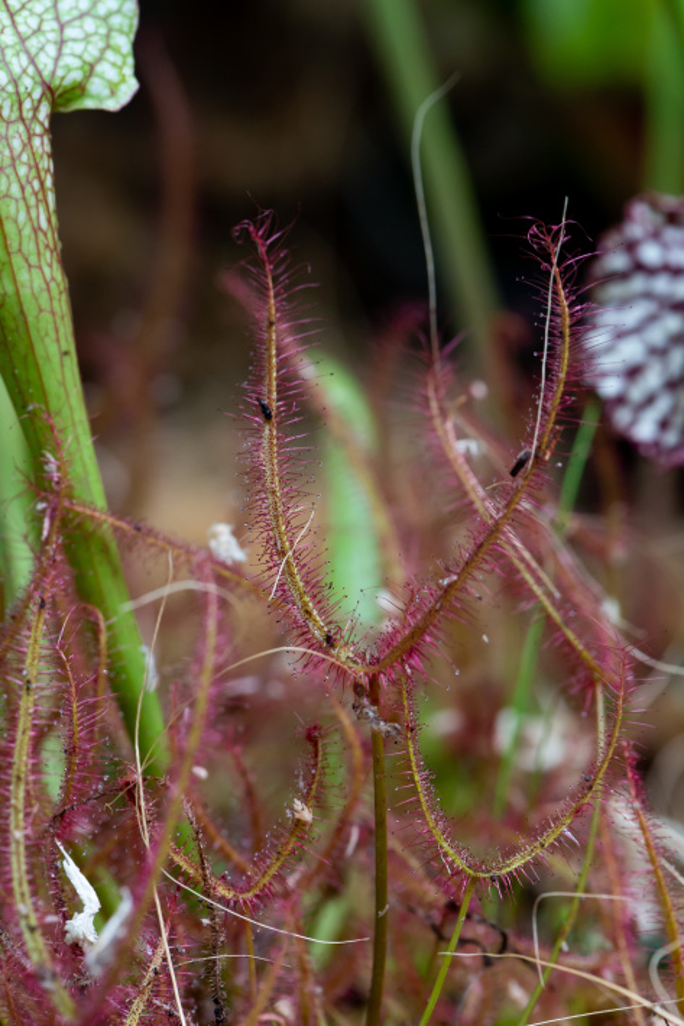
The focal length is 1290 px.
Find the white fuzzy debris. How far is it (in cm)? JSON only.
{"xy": [88, 900], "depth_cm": 18.0}
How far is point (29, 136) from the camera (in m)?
0.20
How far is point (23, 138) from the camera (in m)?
0.20
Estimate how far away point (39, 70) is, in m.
0.20
